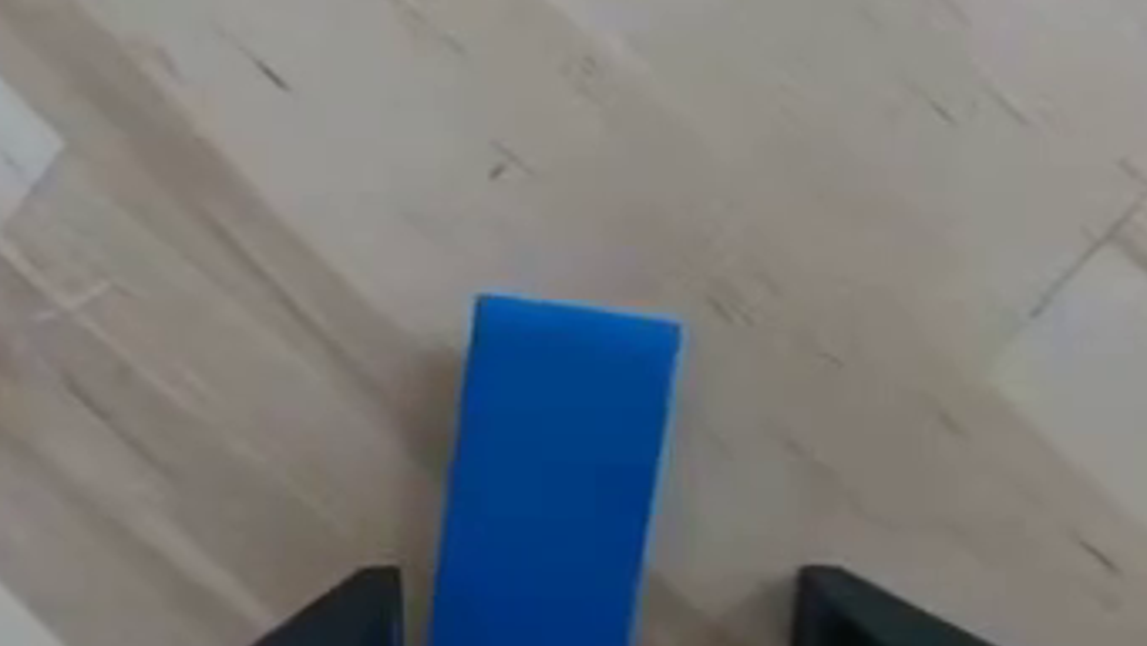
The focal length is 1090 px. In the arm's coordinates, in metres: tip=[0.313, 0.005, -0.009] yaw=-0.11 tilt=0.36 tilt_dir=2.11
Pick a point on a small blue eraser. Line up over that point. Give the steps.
Small blue eraser: pixel (566, 398)
Going straight down, the gripper lands at: (615, 606)
Offset right in the picture ≈ -0.004 m
Offset up in the picture ≈ 0.022 m
Picture right, in the arm's axes = (cos(yaw), sin(yaw)) = (cos(-0.11), sin(-0.11)) = (0.994, -0.110)
Picture up, in the arm's axes = (-sin(yaw), cos(yaw)) = (0.110, 0.994)
Move = offset right · picture right + offset up · picture up = -0.004 · (0.994, -0.110) + 0.022 · (0.110, 0.994) = (-0.002, 0.022) m
Goal = tip + move = (0.313, 0.005) + (-0.002, 0.022) = (0.311, 0.027) m
Length of the move = √((-0.002)² + 0.022²) = 0.022 m
Lined up before the move (within 0.02 m)? 0.022 ≥ 0.02, so no
